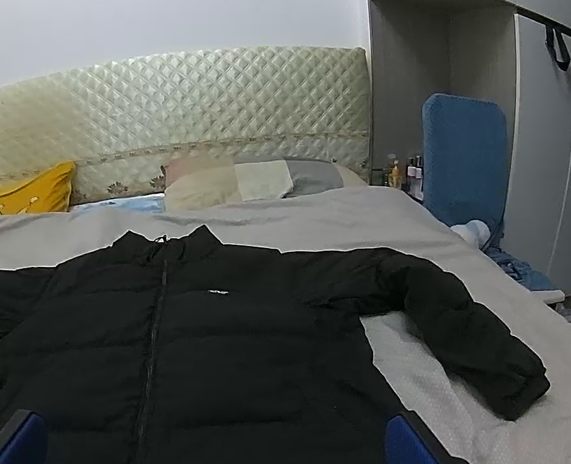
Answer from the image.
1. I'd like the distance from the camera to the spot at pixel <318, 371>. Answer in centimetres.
approximately 46.8 cm
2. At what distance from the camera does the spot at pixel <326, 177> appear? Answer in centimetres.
approximately 127.8 cm
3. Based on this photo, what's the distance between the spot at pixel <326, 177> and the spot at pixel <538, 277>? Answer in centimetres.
approximately 76.8 cm
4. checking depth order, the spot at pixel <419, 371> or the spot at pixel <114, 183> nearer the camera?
the spot at pixel <419, 371>
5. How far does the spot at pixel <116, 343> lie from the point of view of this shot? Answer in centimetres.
approximately 49.8 cm
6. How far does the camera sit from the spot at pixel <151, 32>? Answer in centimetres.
approximately 133.1 cm
